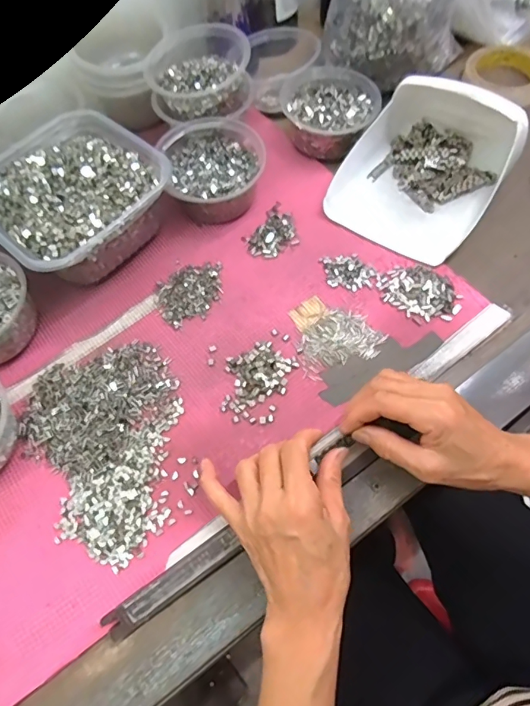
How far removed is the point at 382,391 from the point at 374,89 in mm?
373

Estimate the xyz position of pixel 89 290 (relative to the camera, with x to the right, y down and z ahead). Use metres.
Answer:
(-0.185, -0.066, 0.489)

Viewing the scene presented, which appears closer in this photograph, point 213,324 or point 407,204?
point 213,324

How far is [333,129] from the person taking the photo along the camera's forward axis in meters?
0.51

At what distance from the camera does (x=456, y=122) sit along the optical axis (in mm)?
516

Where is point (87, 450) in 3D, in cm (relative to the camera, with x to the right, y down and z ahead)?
(-15.3, 8.4, 40.0)

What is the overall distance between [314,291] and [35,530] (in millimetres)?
326

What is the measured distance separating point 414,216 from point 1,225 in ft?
1.39

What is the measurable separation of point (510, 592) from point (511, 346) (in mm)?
273

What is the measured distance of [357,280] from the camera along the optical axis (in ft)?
1.52

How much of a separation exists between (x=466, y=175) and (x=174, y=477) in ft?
1.42

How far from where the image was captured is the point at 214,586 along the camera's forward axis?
1.181 ft

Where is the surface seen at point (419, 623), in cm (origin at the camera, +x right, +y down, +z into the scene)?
(17.5, 30.8, 52.8)

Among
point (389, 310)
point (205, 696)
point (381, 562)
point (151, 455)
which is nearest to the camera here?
point (151, 455)

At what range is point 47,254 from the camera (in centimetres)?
43.9

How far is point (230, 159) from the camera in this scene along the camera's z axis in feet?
1.68

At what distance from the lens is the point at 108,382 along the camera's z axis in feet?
1.42

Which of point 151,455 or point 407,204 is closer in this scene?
point 151,455

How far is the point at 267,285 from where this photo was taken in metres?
0.48

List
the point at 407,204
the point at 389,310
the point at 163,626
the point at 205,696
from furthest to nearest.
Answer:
the point at 205,696 → the point at 407,204 → the point at 389,310 → the point at 163,626

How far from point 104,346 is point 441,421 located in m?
0.32

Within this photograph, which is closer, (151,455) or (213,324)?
(151,455)

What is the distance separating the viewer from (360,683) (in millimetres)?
501
